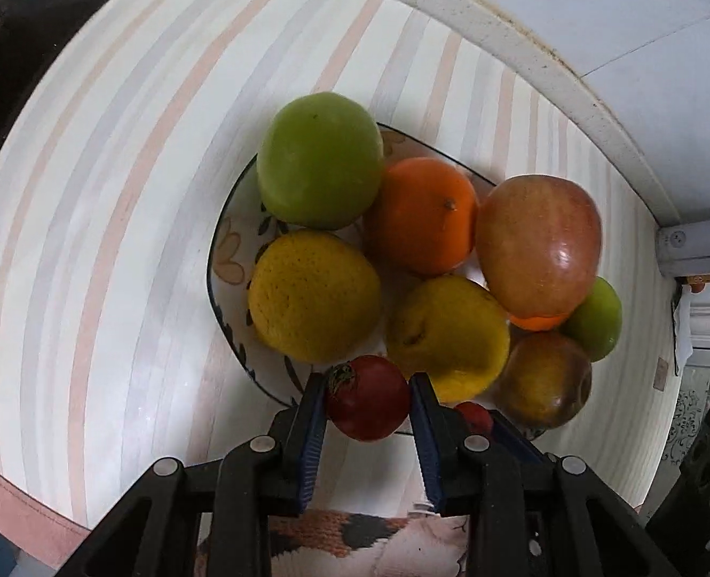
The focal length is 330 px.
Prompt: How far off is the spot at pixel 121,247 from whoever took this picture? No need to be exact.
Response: Somewhere near 15 cm.

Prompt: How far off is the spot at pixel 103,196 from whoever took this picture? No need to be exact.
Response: Somewhere near 14 cm.

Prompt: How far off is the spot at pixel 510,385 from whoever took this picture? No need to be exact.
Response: Somewhere near 18 cm.

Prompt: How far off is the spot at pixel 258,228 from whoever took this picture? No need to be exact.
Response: Somewhere near 16 cm.

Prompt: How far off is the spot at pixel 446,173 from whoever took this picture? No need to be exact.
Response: Somewhere near 15 cm.

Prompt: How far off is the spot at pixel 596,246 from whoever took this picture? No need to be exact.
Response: Somewhere near 11 cm.

